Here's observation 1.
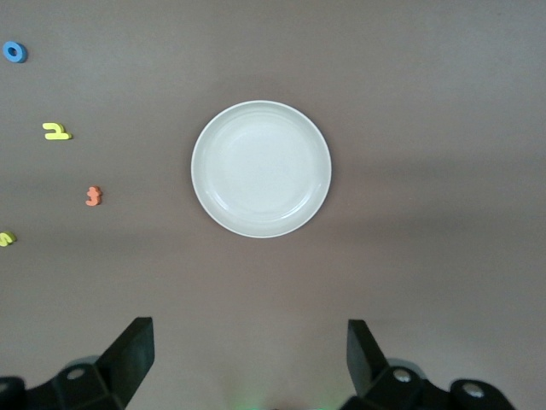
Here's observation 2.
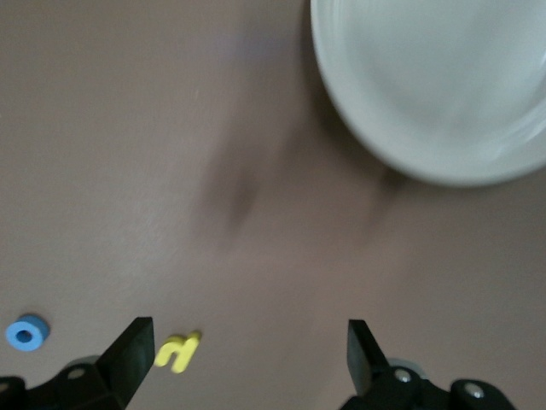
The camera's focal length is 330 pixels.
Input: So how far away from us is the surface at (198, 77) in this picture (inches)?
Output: 8.0 inches.
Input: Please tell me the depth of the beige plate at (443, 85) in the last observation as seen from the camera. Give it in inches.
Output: 8.0 inches.
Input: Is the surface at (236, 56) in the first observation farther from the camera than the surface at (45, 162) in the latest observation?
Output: Yes.
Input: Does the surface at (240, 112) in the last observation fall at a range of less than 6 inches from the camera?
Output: No.
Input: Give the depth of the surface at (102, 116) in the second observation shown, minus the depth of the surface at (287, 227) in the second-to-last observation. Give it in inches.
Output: -11.5 inches.
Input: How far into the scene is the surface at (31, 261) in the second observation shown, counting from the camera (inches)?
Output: 9.1 inches.
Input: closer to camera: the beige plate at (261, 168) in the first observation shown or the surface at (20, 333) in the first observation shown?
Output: The beige plate at (261, 168) in the first observation shown.
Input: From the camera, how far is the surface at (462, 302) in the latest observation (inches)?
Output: 10.1 inches.
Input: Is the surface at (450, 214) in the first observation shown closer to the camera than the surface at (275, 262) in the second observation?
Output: No.
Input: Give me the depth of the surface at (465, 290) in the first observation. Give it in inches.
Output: 21.7 inches.
